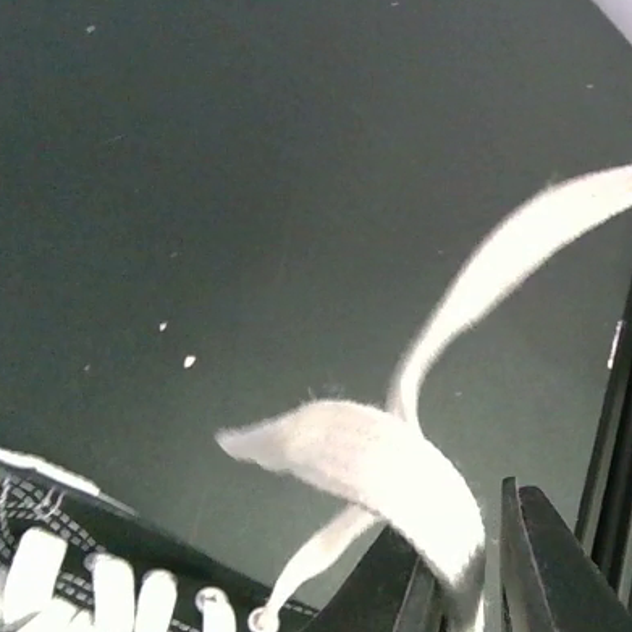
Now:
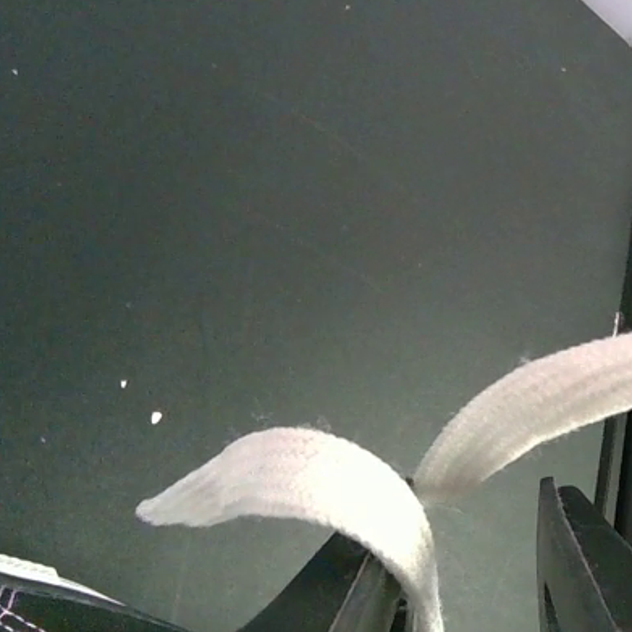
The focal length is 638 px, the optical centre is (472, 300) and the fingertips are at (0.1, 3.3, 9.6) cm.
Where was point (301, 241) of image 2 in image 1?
[332, 216]
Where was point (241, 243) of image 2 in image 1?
[279, 211]
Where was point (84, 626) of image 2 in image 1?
[120, 534]
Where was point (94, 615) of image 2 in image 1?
[128, 526]
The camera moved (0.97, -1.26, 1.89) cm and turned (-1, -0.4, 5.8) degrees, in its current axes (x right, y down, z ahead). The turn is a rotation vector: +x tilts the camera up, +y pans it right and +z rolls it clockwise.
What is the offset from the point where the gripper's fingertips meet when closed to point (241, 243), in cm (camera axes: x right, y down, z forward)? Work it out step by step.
Same point in image 1: (279, 211)
Lens distortion: small
Without the rotation = (279, 211) rotated by (1, 0.4, -5.8) degrees = (275, 220)
Shift in x = 275 - 241 = 34 px
Pixels from centre = 275 - 472 = -197 px
Depth = (focal length * move right - pixels from centre * move ahead) / shift = (638 * 0.97 - (-197) * 1.89) / 34 = (618.86 - (-372.33)) / 34 = 991.19 / 34 = 29.2 cm
Right of the camera = (x - centre x) * depth / focal length = (241 - 472) * 29.2 / 638 = -10.6 cm
Down from the camera = (y - centre y) * depth / focal length = (243 - 300) * 29.2 / 638 = -2.6 cm
Offset = (right, down, depth) - fingertips = (-10.6, -2.6, 29.2) - (0.1, 3.3, 9.6) = (-10.7, -5.9, 19.6) cm
Would the fingertips close on that exact spot? no
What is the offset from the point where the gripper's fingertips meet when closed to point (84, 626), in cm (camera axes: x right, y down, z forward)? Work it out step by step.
Same point in image 1: (120, 534)
Lens distortion: small
Without the rotation = (120, 534) rotated by (1, 0.4, -5.8) degrees = (153, 554)
Shift in y = 554 - 626 = -72 px
Pixels from centre = 554 - 300 = 254 px
Depth = (focal length * move down - pixels from centre * move ahead) / shift = (638 * (-1.26) - 254 * 1.89) / (-72) = (-803.88 - 480.06) / (-72) = -1283.94 / (-72) = 17.8 cm
Right of the camera ~ -11.0 cm
Down from the camera ~ 9.2 cm
Offset = (right, down, depth) - fingertips = (-11.0, 9.2, 17.8) - (0.1, 3.3, 9.6) = (-11.1, 5.9, 8.2) cm
Would the fingertips close on that exact spot? no
